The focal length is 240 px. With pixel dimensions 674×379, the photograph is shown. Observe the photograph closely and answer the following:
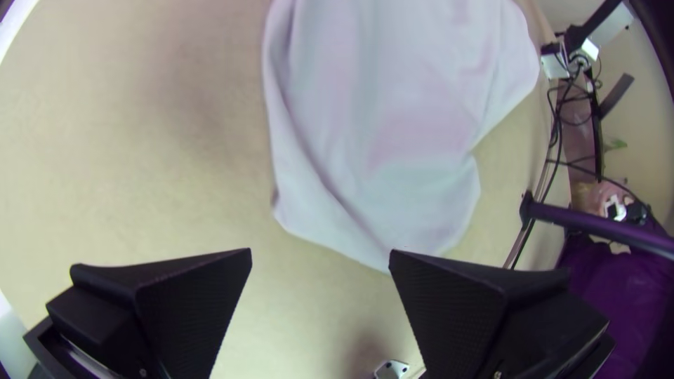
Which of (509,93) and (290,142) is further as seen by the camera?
(509,93)

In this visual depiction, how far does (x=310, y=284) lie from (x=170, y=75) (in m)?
0.191

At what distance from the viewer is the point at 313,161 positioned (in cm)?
17.1

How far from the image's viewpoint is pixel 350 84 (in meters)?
0.172

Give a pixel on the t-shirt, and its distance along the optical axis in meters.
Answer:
(392, 140), 0.189 meters

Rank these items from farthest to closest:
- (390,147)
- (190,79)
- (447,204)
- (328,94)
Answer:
1. (447,204)
2. (390,147)
3. (328,94)
4. (190,79)

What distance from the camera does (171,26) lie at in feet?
0.406

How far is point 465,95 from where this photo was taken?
0.211m

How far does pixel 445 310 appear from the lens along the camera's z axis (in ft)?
0.204

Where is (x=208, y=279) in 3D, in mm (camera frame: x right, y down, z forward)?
(-36, 28, 68)

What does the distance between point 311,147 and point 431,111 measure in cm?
12.0

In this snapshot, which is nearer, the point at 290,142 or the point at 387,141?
the point at 290,142

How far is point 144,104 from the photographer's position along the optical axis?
129 millimetres

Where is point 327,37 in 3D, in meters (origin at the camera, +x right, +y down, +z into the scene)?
(0.005, -0.121, 0.161)

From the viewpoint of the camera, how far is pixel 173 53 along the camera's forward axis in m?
0.129

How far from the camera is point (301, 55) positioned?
0.518 feet

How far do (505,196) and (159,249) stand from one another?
0.382 m
